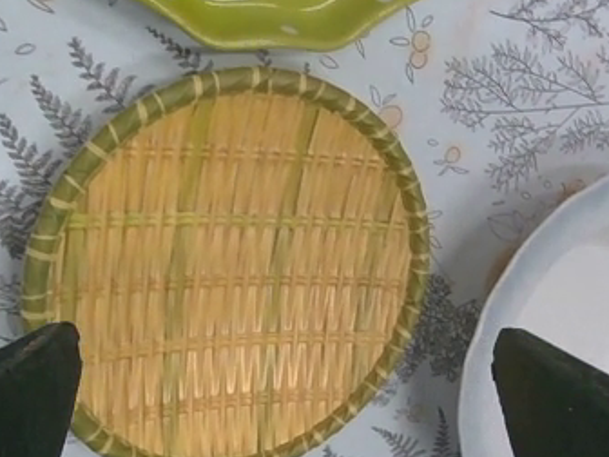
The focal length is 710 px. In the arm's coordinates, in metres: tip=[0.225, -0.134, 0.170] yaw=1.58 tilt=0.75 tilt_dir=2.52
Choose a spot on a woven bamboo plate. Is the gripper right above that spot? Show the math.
Woven bamboo plate: pixel (231, 247)
Going straight down, the gripper lands at: (114, 209)
Gap right in the image ~ 0.050 m
Gap up in the image ~ -0.022 m
Image right, in the arm's axes = (cos(yaw), sin(yaw)) = (cos(1.58), sin(1.58)) = (-0.009, 1.000)
Image up, in the arm's axes = (-sin(yaw), cos(yaw)) = (-1.000, -0.009)
Move = gap right * image right + gap up * image up = 0.050 * (-0.009, 1.000) + (-0.022) * (-1.000, -0.009) = (0.022, 0.050) m
Goal = tip + move = (0.225, -0.134) + (0.022, 0.050) = (0.247, -0.084) m
Length of the move = sqrt(0.022**2 + 0.050**2) = 0.055 m
Lined up (within 0.02 m)? 0.055 >= 0.02, so no
